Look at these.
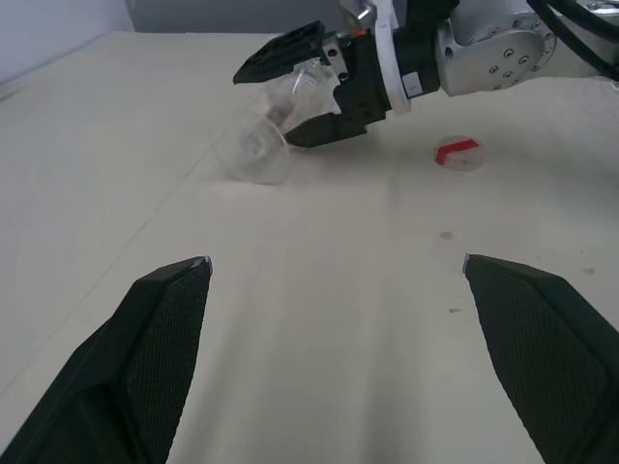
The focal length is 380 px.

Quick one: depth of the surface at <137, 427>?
Relative to the camera, the surface at <137, 427> sits at a depth of 2.4in.
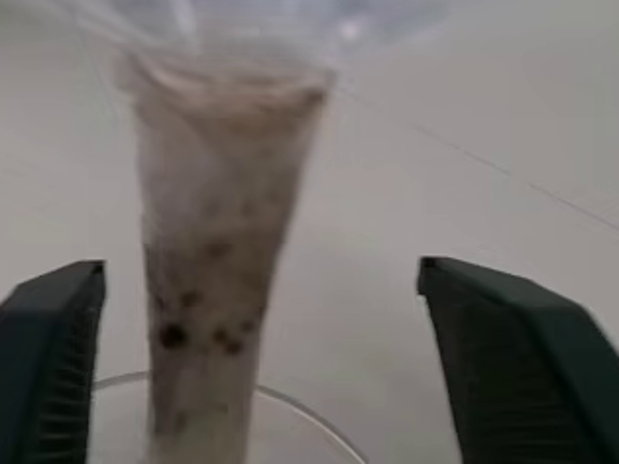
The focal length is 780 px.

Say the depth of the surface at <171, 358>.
By my estimate, the surface at <171, 358> is 3.2in from the camera.
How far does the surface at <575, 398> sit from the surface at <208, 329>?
The 3D distance between the surface at <208, 329> and the surface at <575, 398> comes to 1.3in.
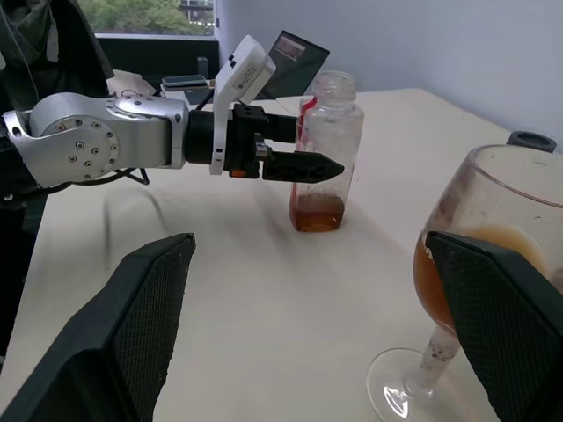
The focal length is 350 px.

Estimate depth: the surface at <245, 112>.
Relative to the camera, the surface at <245, 112> sits at a depth of 12.4in.
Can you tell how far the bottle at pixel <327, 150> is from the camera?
The z-distance from the camera to the bottle at pixel <327, 150> is 12.8in.
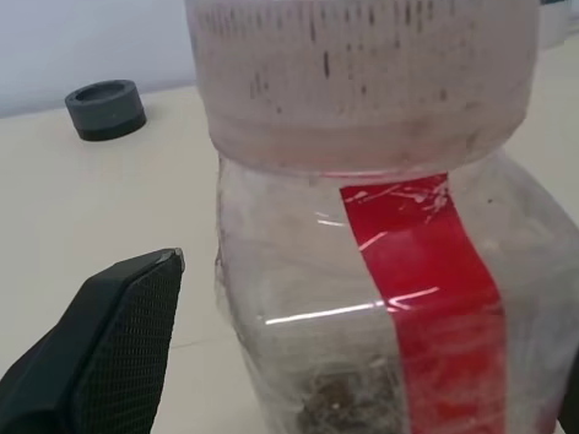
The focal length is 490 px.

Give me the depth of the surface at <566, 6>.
From the lens, the surface at <566, 6> is about 19.3in away.
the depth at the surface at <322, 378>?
Looking through the camera, the surface at <322, 378> is about 2.5in away.
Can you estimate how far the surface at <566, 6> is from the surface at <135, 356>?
The surface at <135, 356> and the surface at <566, 6> are 22.6in apart.
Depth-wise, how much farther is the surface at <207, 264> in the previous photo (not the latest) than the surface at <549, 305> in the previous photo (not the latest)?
The surface at <207, 264> in the previous photo (not the latest) is farther from the camera than the surface at <549, 305> in the previous photo (not the latest) by 10.4in.
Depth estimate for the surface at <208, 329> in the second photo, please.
The estimated depth of the surface at <208, 329> in the second photo from the camera is 3.1in.
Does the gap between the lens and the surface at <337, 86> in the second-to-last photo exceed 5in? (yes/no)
Yes.
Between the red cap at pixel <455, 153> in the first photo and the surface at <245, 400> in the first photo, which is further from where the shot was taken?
Out of the surface at <245, 400> in the first photo and the red cap at pixel <455, 153> in the first photo, the one further from the camera is the red cap at pixel <455, 153> in the first photo.
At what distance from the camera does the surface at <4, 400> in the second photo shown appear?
The surface at <4, 400> in the second photo shown is at a depth of 2.5in.
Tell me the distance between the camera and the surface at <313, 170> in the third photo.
Measured from the camera, the surface at <313, 170> in the third photo is 13.0in away.
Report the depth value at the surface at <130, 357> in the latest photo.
The surface at <130, 357> in the latest photo sits 2.8in from the camera.
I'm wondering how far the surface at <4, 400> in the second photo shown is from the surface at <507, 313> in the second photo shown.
The direct distance between the surface at <507, 313> in the second photo shown and the surface at <4, 400> in the second photo shown works out to 1.9in.
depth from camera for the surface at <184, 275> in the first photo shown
The surface at <184, 275> in the first photo shown is at a depth of 3.4in.
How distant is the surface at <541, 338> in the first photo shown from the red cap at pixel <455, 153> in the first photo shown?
The vector from the red cap at pixel <455, 153> in the first photo shown to the surface at <541, 338> in the first photo shown has a length of 11.1in.
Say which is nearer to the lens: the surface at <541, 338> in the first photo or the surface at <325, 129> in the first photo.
Depth-wise, of the surface at <541, 338> in the first photo and the surface at <325, 129> in the first photo, the nearer is the surface at <541, 338> in the first photo.
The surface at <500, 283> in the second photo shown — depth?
From where the picture was taken, the surface at <500, 283> in the second photo shown is about 3.5in away.
